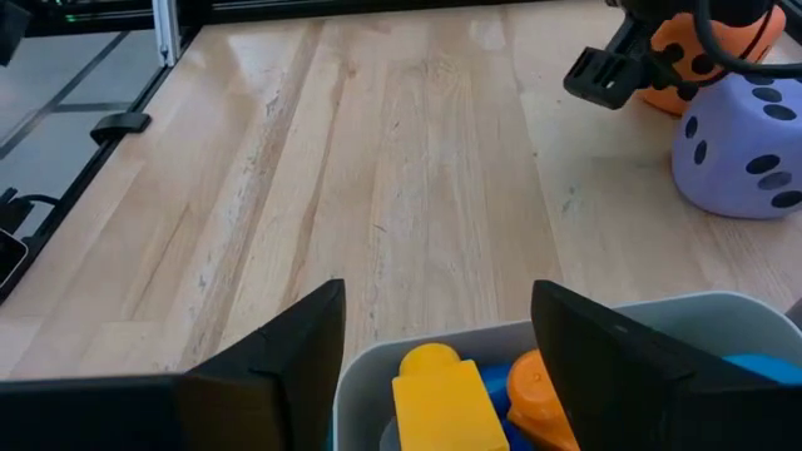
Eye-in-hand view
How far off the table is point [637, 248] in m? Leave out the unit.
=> 0.000
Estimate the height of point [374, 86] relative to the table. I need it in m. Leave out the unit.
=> 0.000
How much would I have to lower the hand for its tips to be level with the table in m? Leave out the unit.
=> 0.149
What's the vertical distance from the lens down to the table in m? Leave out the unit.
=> 0.247
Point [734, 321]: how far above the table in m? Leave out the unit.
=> 0.066
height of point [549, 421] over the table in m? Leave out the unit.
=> 0.095
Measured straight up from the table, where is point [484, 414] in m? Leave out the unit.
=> 0.104
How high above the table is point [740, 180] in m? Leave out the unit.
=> 0.039
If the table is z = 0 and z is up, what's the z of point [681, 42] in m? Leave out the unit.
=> 0.078
